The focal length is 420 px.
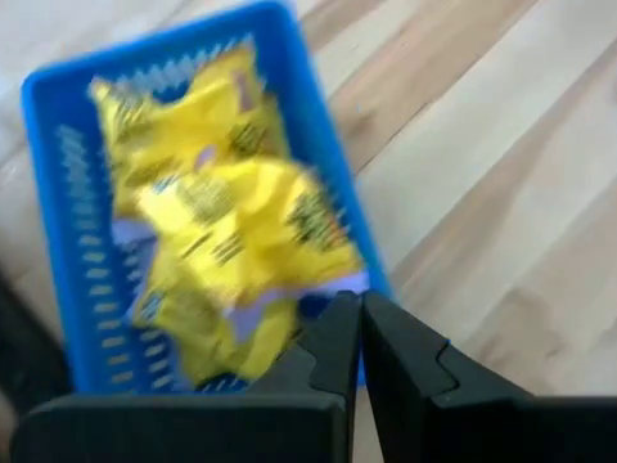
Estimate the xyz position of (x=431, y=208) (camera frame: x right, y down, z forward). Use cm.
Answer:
(6.0, -1.1, 20.3)

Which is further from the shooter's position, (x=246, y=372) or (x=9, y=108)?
(x=9, y=108)

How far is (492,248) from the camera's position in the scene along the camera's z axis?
7.76 inches

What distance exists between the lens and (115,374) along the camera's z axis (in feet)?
0.525

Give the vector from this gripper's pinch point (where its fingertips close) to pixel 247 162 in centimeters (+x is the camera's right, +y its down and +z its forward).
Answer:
(-3.6, -4.5, 4.6)

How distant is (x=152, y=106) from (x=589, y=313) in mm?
214

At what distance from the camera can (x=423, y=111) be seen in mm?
213

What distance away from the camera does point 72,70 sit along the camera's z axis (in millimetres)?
173

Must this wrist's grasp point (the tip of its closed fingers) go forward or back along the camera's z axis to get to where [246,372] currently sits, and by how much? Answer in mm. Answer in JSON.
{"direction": "forward", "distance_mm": 44}

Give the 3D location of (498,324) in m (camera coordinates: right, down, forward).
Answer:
(0.089, 0.044, 0.191)

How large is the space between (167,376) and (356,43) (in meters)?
0.189

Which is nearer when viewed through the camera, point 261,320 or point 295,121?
point 261,320

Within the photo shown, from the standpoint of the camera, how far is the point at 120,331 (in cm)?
17.2

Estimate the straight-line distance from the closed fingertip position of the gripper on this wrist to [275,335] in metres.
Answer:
0.052

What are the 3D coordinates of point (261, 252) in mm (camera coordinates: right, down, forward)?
(-16, 7, 145)

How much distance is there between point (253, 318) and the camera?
0.149 metres

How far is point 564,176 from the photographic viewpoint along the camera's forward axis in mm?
200

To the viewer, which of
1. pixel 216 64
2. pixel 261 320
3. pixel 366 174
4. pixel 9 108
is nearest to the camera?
pixel 261 320

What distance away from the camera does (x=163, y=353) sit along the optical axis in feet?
0.592

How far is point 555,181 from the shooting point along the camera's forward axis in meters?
0.200

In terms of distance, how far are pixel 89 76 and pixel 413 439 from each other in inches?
7.23

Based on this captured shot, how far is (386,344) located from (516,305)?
0.467 ft

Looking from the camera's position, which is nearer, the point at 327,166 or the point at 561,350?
the point at 327,166

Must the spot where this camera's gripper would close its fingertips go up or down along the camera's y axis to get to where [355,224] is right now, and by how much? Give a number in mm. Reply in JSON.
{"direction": "up", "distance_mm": 23}

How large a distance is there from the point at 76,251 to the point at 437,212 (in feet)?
0.527

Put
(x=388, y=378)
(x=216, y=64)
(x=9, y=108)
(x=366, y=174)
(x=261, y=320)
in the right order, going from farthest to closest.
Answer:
(x=9, y=108), (x=366, y=174), (x=216, y=64), (x=261, y=320), (x=388, y=378)
